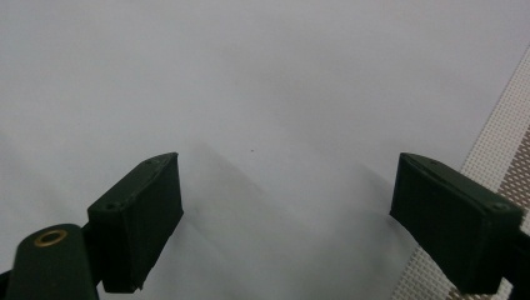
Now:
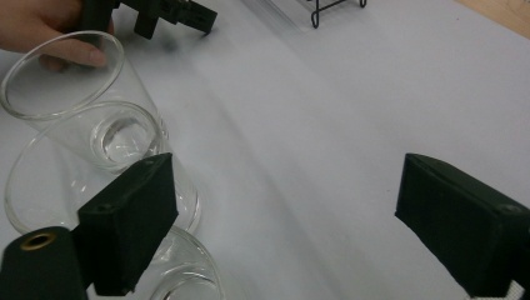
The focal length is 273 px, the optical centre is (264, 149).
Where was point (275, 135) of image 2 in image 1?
[56, 112]
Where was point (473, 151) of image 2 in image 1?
[362, 55]
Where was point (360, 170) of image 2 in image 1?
[203, 131]
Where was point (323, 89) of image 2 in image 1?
[131, 17]
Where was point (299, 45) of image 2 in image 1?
out of view
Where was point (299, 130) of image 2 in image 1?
[97, 93]
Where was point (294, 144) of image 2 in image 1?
[90, 118]
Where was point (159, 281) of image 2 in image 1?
out of view
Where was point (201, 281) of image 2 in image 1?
out of view
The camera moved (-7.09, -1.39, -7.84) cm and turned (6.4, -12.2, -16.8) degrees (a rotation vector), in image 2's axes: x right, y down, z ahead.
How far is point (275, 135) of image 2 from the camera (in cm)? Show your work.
Same point in image 1: (56, 112)
Lens distortion: small
Without the rotation = (56, 112) rotated by (-6.4, 12.2, 16.8) degrees = (150, 102)
Disparity in x = 150 - 275 = -125 px
Pixels from centre = 150 - 264 = -114 px
Depth = (focal length * move right - pixels from centre * move ahead) / disparity = (273 * (-7.09) - (-114) * (-7.84)) / (-125) = (-1935.57 - 893.76) / (-125) = -2829.33 / (-125) = 22.6 cm
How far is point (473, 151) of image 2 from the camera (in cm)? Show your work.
Same point in image 1: (362, 55)
Lens distortion: small
Without the rotation = (362, 55) rotated by (-6.4, 12.2, 16.8) degrees = (451, 122)
Disparity in y = 122 - 151 = -29 px
Pixels from centre = 122 - 149 = -27 px
Depth = (focal length * move down - pixels from centre * move ahead) / disparity = (273 * (-1.39) - (-27) * (-7.84)) / (-29) = (-379.47 - 211.68) / (-29) = -591.15 / (-29) = 20.4 cm
